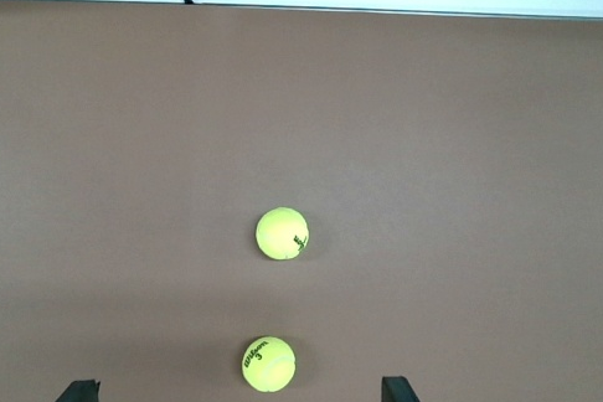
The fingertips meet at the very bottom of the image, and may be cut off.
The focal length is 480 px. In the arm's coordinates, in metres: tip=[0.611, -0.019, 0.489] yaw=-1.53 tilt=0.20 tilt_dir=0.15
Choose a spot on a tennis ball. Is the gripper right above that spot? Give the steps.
Tennis ball: pixel (267, 364)
Going straight down, the gripper lands at: (269, 284)
Gap right in the picture ~ -0.003 m
Gap up in the picture ~ -0.093 m
Picture right, in the arm's axes = (cos(yaw), sin(yaw)) = (cos(-1.53), sin(-1.53)) = (0.041, -0.999)
Picture up, in the arm's axes = (-sin(yaw), cos(yaw)) = (0.999, 0.041)
Move = gap right * picture right + gap up * picture up = -0.003 * (0.041, -0.999) + (-0.093) * (0.999, 0.041) = (-0.093, -0.001) m
New position = tip + move = (0.611, -0.019) + (-0.093, -0.001) = (0.518, -0.020) m
Length of the move = sqrt((-0.093)**2 + (-0.001)**2) = 0.093 m
Lined up (within 0.02 m)? 0.093 >= 0.02, so no
